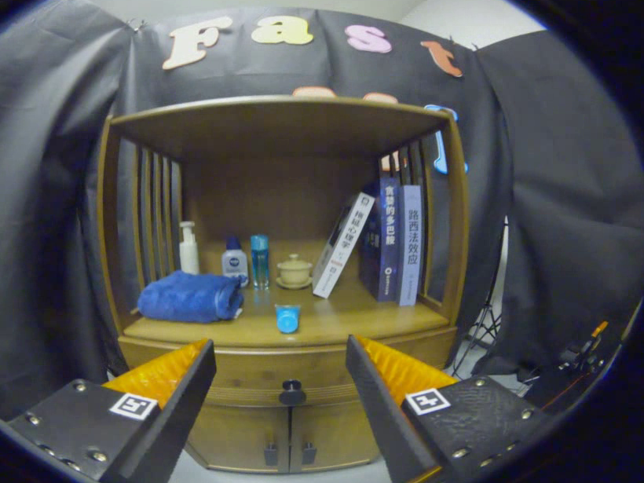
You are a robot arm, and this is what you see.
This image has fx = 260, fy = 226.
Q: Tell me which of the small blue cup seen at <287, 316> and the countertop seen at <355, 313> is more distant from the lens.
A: the countertop
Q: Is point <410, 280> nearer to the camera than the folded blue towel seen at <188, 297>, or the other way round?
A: the folded blue towel seen at <188, 297>
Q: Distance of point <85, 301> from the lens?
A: 49.9 cm
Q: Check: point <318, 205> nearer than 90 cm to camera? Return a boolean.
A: true
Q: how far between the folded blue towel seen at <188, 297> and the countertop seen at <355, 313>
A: 28.7 cm
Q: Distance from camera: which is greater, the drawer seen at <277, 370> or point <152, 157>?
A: point <152, 157>
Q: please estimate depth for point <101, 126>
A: 52.7 cm
